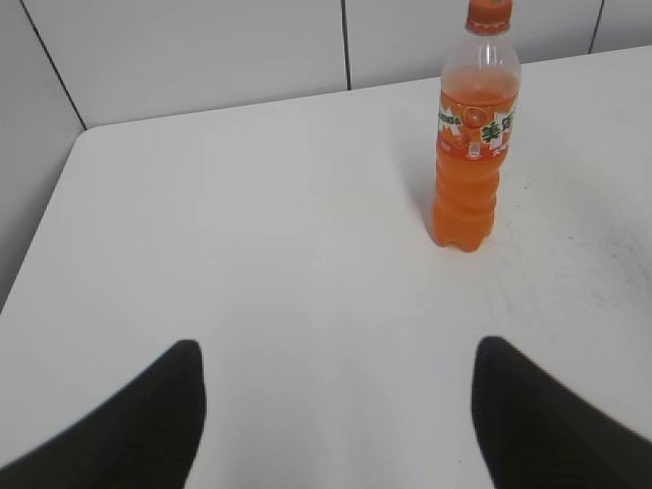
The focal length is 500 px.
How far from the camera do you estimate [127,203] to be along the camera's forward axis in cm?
61.6

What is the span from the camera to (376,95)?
0.74 m

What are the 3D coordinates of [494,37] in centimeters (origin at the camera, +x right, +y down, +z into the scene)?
(12.2, -13.9, 36.7)

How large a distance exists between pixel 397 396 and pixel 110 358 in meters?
0.26

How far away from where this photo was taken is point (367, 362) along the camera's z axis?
1.416ft

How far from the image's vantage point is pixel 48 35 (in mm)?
661

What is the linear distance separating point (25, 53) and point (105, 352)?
41.2cm

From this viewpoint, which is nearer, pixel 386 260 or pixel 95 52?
pixel 386 260

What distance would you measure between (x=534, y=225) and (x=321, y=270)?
226 millimetres

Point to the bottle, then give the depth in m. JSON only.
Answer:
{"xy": [474, 142], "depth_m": 0.419}

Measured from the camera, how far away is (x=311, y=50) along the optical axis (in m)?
0.72

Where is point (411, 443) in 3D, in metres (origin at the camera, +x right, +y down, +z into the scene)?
(0.064, 0.163, 0.380)

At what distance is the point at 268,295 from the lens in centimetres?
49.2

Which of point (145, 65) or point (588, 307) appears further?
point (145, 65)

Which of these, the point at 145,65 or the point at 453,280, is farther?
the point at 145,65

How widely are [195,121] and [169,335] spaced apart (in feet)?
1.21

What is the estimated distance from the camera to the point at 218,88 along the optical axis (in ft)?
2.42

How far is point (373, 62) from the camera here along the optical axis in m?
0.74

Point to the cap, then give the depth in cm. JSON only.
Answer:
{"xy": [489, 15], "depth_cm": 35.3}
